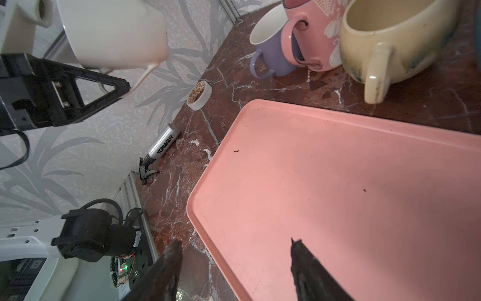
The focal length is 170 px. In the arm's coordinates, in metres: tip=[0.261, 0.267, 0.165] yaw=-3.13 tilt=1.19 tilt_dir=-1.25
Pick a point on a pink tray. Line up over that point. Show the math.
Pink tray: pixel (338, 182)
Spot straight below the gripper: (313, 264)
Gap right in the image ≈ 0.054 m
Gap up in the image ≈ 0.079 m
Image right, in the arm's axes = (cos(yaw), sin(yaw)) = (cos(-3.13), sin(-3.13)) = (-1.000, -0.012)
Image up, in the arm's axes = (-sin(yaw), cos(yaw)) = (0.012, -1.000)
Move = gap right × image right + gap up × image up = 0.054 × (-1.000, -0.012) + 0.079 × (0.012, -1.000) = (-0.053, -0.080) m
Target = tip + move = (0.261, 0.267) + (-0.053, -0.080) = (0.208, 0.187) m
Distance to move = √((-0.053)² + (-0.080)²) = 0.096 m
Lined up before moving (within 0.02 m)? 0.096 ≥ 0.02, so no
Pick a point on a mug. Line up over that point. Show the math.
Mug: pixel (114, 34)
Spot straight below the gripper: (313, 264)
Gap right in the image ≈ -0.094 m
Gap up in the image ≈ 0.202 m
Image right, in the arm's axes = (cos(yaw), sin(yaw)) = (cos(-3.13), sin(-3.13)) = (-1.000, -0.012)
Image up, in the arm's axes = (-sin(yaw), cos(yaw)) = (0.012, -1.000)
Move = gap right × image right + gap up × image up = -0.094 × (-1.000, -0.012) + 0.202 × (0.012, -1.000) = (0.096, -0.201) m
Target = tip + move = (0.261, 0.267) + (0.096, -0.201) = (0.357, 0.066) m
Distance to move = √(0.096² + (-0.201)²) = 0.223 m
Lined up before moving (within 0.02 m)? 0.223 ≥ 0.02, so no
